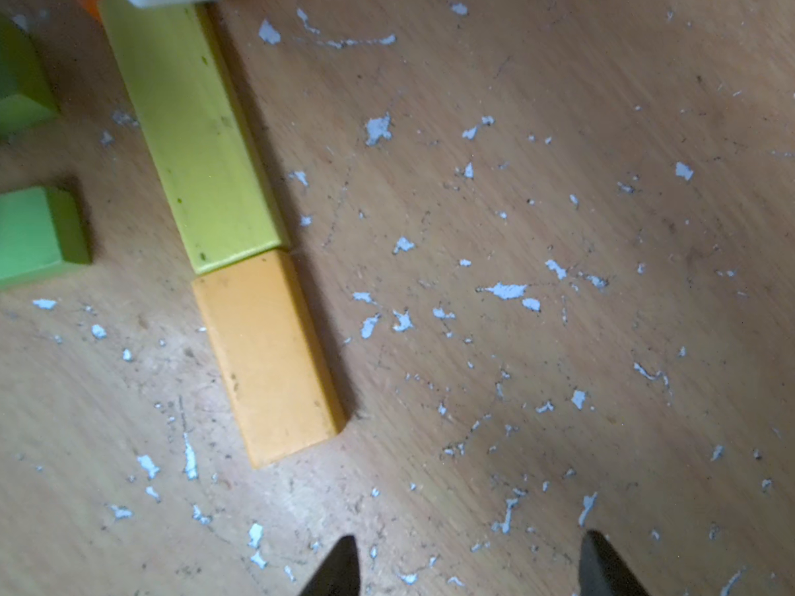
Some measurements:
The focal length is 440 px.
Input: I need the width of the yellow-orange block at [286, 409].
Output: 3.1 cm
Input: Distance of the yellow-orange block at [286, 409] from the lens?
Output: 14.1 cm
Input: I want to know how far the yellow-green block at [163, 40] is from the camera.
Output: 14.4 cm
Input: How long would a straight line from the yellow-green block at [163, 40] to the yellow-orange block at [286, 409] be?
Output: 11.8 cm
